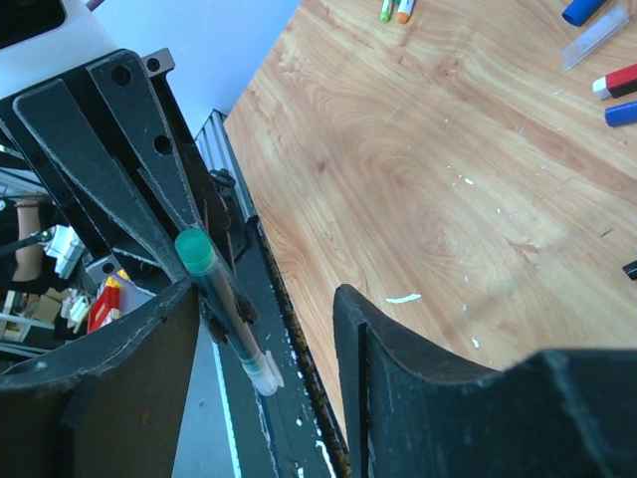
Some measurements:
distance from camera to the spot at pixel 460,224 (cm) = 33.9
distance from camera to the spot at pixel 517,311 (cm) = 28.7
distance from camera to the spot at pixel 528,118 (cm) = 32.6
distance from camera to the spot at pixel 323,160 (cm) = 50.3
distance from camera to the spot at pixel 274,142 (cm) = 61.2
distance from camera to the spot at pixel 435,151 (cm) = 38.3
